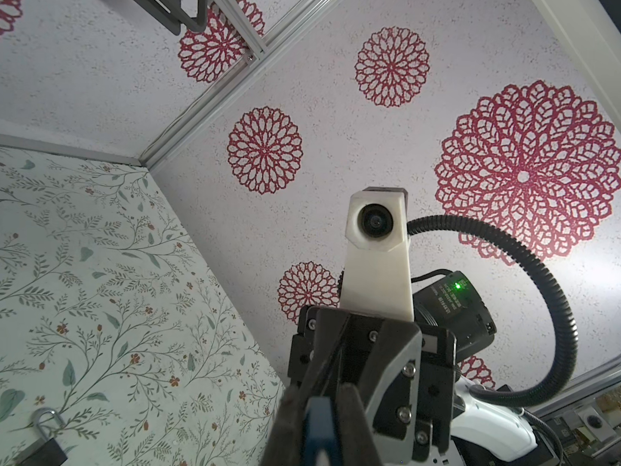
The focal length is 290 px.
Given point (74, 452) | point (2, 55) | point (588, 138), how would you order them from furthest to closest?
1. point (588, 138)
2. point (2, 55)
3. point (74, 452)

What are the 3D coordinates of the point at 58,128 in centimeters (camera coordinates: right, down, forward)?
(-49.2, -19.2, 59.0)

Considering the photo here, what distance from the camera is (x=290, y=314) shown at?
2.611ft

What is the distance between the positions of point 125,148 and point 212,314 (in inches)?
17.87

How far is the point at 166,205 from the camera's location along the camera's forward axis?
29.96 inches

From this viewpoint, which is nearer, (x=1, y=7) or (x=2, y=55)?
(x=1, y=7)

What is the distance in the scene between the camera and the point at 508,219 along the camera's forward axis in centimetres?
64.1

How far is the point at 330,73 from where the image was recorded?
701 millimetres

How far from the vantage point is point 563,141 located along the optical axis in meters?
0.600

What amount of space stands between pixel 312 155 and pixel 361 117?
14.7cm

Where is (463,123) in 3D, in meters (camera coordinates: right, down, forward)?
(0.349, -0.233, 0.643)

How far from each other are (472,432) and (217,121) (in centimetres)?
80.1

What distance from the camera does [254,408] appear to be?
24.21 inches

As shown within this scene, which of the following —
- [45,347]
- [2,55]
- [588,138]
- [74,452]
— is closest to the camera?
[74,452]

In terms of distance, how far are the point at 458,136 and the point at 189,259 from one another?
0.689 metres

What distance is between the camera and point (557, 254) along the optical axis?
625mm

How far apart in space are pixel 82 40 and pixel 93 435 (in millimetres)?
544

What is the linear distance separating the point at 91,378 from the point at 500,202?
2.657ft

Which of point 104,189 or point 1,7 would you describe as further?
point 104,189

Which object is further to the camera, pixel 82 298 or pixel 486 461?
pixel 82 298

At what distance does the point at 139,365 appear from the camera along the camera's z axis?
468 mm

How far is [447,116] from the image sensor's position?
0.649m

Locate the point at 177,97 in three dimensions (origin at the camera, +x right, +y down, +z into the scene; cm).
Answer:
(-31.6, -30.4, 70.8)
